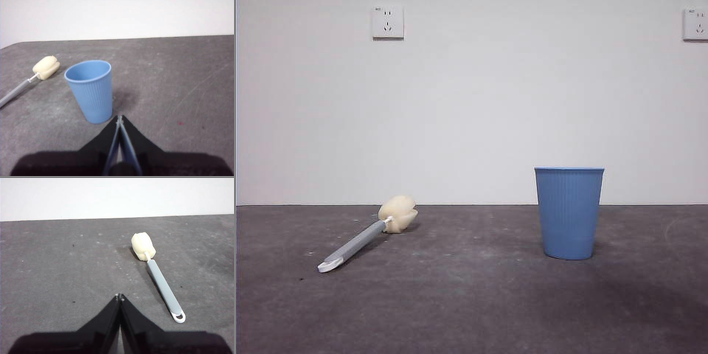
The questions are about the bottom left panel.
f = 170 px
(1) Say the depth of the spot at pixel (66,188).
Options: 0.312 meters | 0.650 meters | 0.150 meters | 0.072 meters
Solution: 0.650 meters
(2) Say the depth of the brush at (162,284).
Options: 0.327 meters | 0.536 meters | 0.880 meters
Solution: 0.327 meters
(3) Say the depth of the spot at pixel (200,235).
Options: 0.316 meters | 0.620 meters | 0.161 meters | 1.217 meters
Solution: 0.620 meters
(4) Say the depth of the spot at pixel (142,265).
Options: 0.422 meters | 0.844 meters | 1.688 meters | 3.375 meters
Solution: 0.422 meters
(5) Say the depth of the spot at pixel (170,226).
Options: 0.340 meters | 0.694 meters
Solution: 0.694 meters
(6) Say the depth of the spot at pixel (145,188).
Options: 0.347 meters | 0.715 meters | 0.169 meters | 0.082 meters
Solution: 0.715 meters
